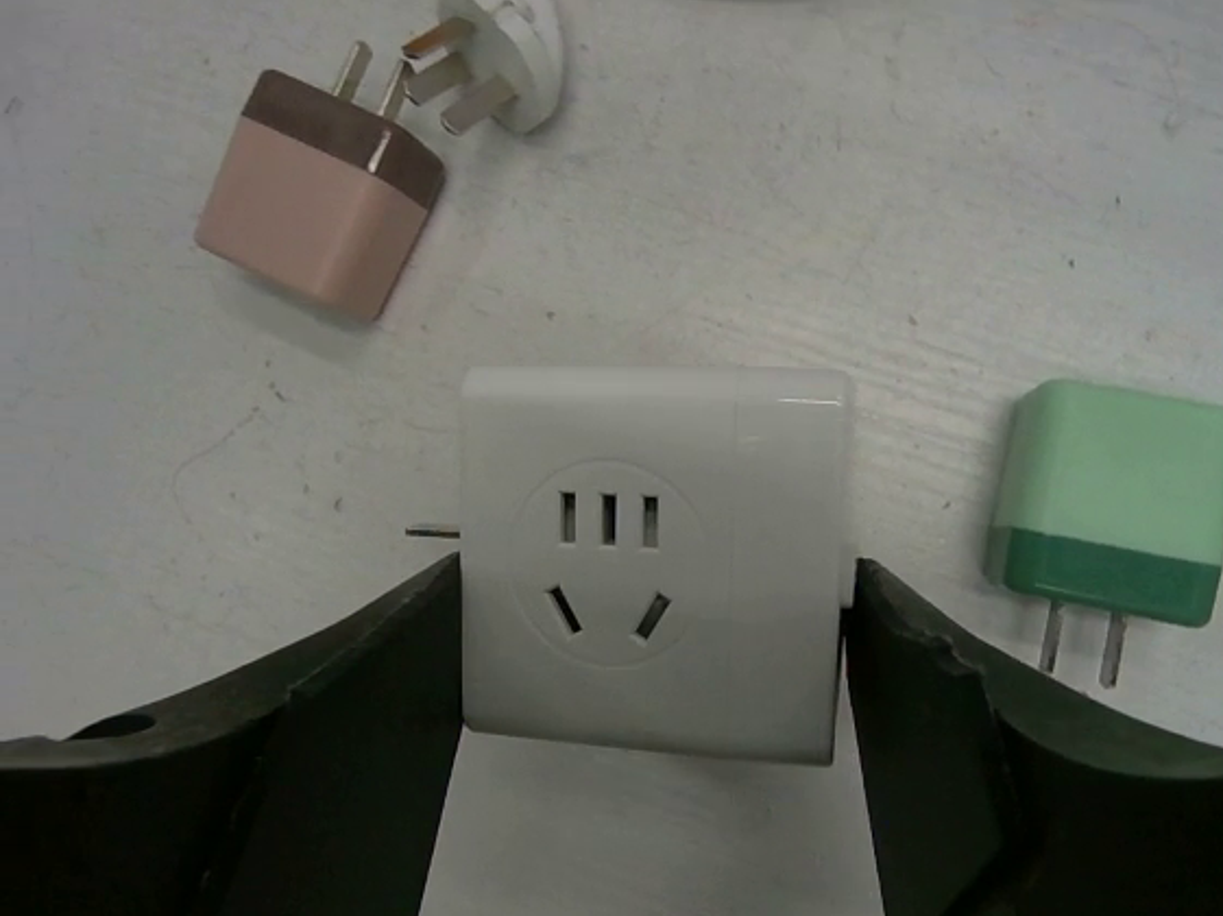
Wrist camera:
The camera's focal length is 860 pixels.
Teleop here, how wide is the white square socket block at pixel (657, 557) so I can set the jaws? Answer in a sentence.
It measures about 0.058 m.
Depth to the white square socket block at pixel (657, 557), please. Answer in a sentence.
I'd say 0.123 m.
